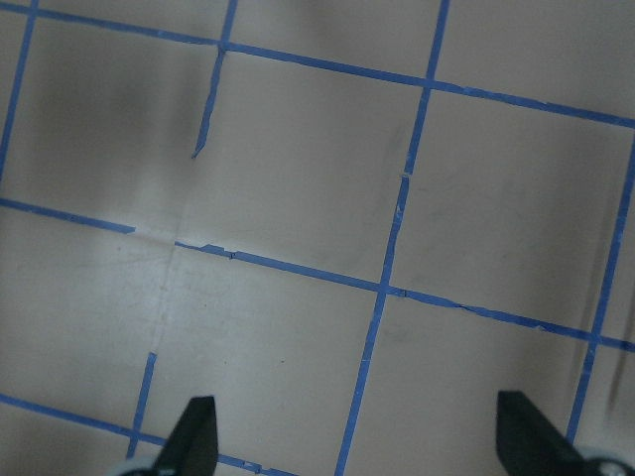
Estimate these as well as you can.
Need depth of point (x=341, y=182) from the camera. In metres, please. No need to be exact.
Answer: 0.53 metres
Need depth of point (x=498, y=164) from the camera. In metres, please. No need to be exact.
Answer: 0.52 metres
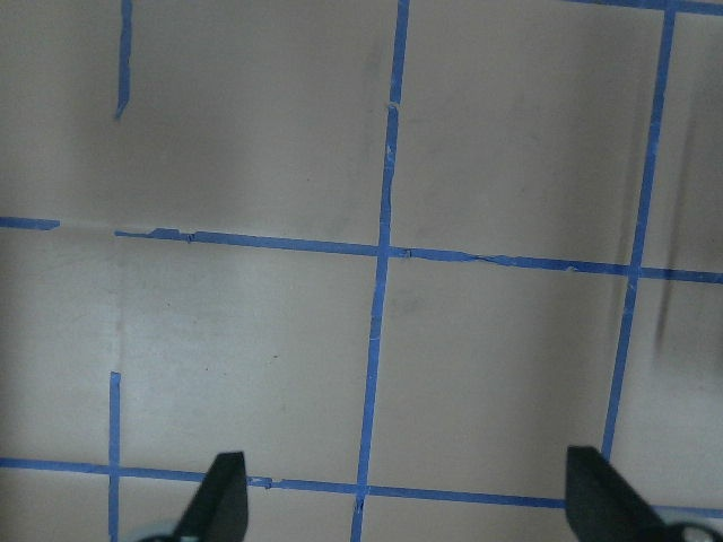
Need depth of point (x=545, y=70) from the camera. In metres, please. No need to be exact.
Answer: 0.47 metres
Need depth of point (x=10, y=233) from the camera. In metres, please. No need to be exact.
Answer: 0.49 metres
